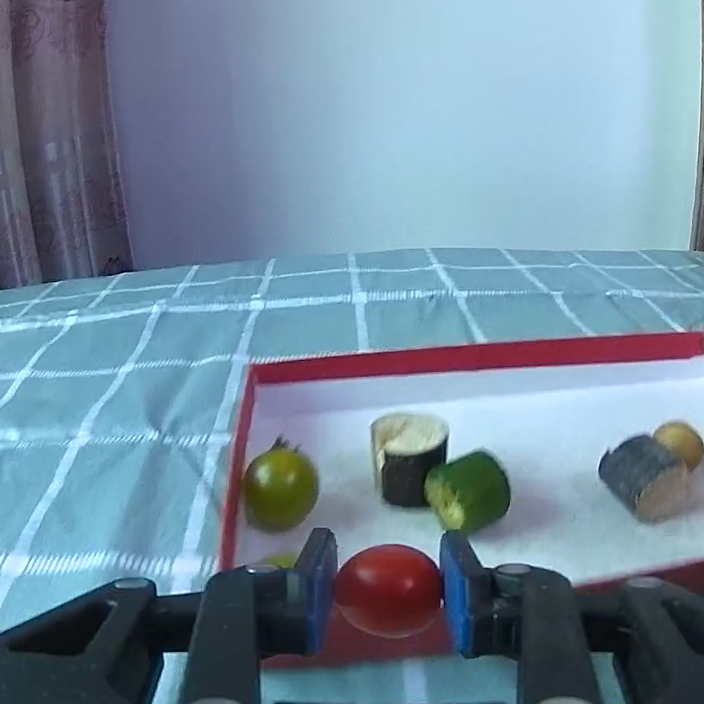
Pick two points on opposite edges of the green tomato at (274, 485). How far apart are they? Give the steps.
Actual size ≈ 3.4 cm
Edge pixels: (250, 461), (306, 517)
Size in pixels = sqrt((306 - 250)^2 + (517 - 461)^2) = 79 px
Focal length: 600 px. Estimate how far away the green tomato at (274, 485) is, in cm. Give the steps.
Distance from the camera = focal length * actual size / size in pixels = 600 * 3.4 / 79 = 25.8 cm
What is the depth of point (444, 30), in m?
0.99
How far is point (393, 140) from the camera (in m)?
1.11
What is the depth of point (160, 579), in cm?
23.4
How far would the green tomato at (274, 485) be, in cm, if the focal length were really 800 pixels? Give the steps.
Distance from the camera = focal length * actual size / size in pixels = 800 * 3.4 / 79 = 34.4 cm
